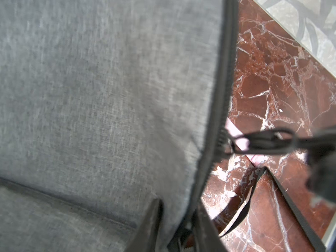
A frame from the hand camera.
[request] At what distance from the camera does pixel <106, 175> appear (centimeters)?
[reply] 10.3 cm
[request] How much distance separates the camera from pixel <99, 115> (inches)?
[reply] 3.9 in
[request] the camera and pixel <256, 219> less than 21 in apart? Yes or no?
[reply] yes
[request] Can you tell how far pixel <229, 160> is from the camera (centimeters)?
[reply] 24.4 cm
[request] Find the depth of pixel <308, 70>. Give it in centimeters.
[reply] 32.7 cm
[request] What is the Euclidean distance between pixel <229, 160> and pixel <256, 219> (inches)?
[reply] 3.8 in
